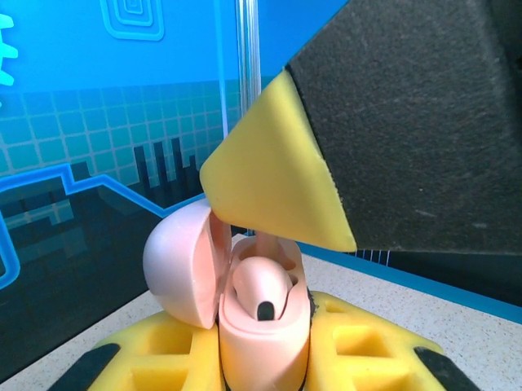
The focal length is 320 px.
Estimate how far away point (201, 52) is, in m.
0.660
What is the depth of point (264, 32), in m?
0.721
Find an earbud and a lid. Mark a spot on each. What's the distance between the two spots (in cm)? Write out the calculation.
Earbud: pixel (262, 283), depth ≈ 6.5 cm
Lid: pixel (188, 248), depth ≈ 6.3 cm
Offset across the image ≈ 1.6 cm
Depth offset = 6.5 − 6.3 = 0.2 cm
Total distance = √(offset across the image² + depth offset²) = √(1.6² + 0.2²) = 1.6 cm
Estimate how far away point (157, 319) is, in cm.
7.0
